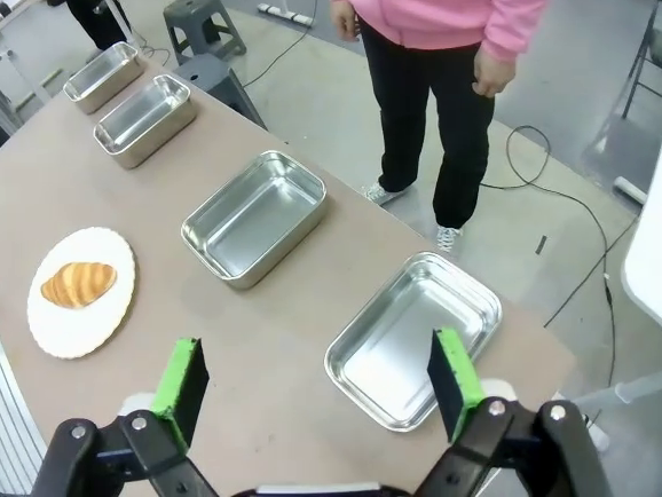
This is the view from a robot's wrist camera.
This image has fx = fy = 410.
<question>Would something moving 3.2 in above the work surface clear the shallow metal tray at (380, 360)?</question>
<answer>Yep</answer>
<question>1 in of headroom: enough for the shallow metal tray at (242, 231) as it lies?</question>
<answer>Nope</answer>
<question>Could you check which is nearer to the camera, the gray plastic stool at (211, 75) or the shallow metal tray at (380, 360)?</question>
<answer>The shallow metal tray</answer>
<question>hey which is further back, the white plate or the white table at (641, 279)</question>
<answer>The white plate</answer>
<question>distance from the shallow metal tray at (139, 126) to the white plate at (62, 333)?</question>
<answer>16.5 in</answer>
